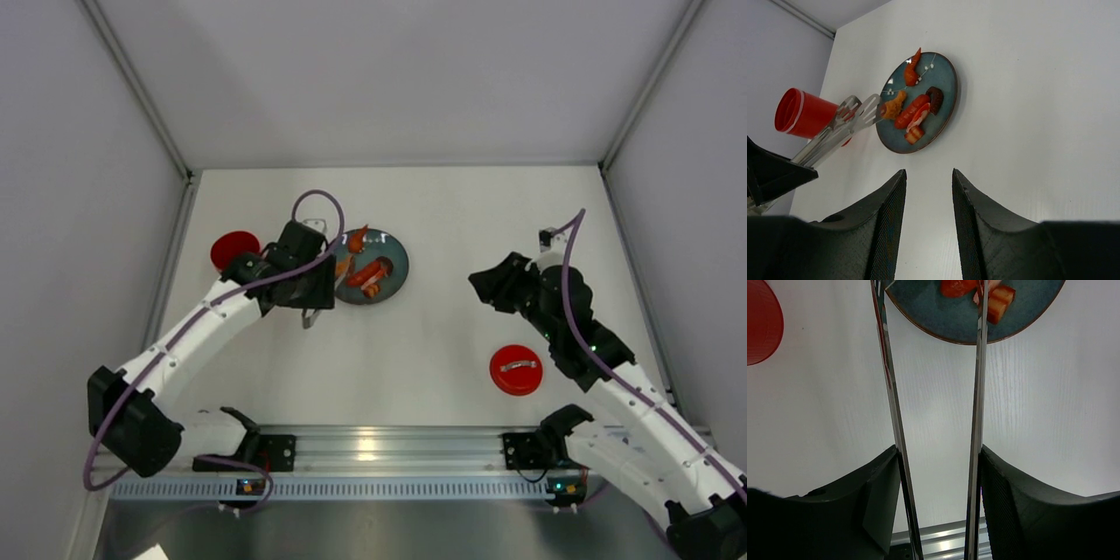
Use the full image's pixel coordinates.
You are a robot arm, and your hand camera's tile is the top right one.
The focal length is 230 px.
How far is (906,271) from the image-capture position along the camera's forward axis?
0.392m

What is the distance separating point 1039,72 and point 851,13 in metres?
0.671

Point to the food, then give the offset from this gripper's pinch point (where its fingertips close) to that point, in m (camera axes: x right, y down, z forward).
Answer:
[913,111], offset (-0.034, -0.078, 0.282)

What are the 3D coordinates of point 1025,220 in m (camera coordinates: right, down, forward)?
(0.030, 0.026, 0.075)

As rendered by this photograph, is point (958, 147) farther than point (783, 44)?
No

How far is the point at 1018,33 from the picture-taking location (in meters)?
0.375

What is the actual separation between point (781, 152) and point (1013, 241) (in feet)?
2.844

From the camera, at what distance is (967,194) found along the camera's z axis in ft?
0.328

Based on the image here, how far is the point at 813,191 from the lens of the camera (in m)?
0.642

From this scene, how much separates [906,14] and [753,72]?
497 millimetres

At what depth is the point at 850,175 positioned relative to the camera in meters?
0.556

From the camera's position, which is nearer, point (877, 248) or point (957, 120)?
point (877, 248)

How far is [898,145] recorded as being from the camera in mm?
452

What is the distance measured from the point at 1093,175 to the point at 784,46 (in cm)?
90.0

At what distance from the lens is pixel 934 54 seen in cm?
44.6

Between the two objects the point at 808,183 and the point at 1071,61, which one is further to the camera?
the point at 808,183

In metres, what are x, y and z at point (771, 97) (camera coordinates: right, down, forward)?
(-0.513, -0.142, 0.716)

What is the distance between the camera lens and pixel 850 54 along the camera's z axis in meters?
0.710
